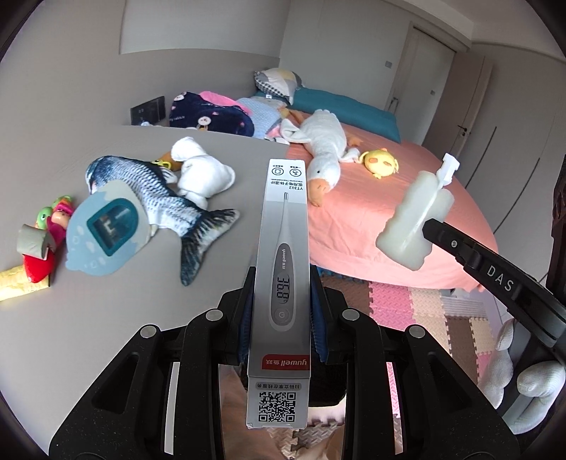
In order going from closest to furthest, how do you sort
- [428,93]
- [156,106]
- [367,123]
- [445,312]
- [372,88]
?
[156,106] → [445,312] → [367,123] → [372,88] → [428,93]

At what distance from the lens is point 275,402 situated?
0.229ft

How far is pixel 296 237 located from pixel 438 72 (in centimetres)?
488.8

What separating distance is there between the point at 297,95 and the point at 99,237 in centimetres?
195.8

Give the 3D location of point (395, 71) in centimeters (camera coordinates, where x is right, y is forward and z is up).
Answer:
(151.4, 214.2, 209.0)

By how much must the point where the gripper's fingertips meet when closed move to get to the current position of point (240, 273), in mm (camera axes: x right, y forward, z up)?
(-43, 80, -13)

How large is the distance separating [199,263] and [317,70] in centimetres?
299.3

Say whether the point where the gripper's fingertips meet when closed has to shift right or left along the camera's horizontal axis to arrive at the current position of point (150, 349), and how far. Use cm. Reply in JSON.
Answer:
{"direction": "left", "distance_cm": 4.4}

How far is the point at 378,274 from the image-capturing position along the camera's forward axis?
1.08 metres

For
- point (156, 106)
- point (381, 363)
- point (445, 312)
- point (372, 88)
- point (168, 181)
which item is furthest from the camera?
point (372, 88)

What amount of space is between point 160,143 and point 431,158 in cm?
226.4

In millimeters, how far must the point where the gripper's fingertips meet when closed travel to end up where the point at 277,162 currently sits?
84

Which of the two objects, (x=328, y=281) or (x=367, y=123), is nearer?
(x=328, y=281)

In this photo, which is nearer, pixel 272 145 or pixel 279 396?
pixel 279 396

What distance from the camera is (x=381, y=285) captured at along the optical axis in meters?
1.13

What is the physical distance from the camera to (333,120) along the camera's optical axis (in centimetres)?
116.8

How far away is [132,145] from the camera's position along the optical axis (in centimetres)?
36.5

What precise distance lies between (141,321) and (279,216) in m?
0.15

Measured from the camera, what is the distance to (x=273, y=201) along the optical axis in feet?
0.43

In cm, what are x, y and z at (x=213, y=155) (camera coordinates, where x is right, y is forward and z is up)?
(-12.9, 37.0, 12.7)

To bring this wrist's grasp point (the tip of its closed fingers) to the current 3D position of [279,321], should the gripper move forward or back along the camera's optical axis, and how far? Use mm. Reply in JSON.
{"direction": "back", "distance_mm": 40}

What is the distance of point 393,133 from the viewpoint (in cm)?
175.2

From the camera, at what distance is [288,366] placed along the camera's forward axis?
78mm

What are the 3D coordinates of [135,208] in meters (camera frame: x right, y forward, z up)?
(-0.156, 0.190, 0.018)

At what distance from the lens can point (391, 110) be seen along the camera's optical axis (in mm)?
3411

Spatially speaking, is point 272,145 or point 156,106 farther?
point 156,106

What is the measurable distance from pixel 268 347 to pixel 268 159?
35.7 centimetres
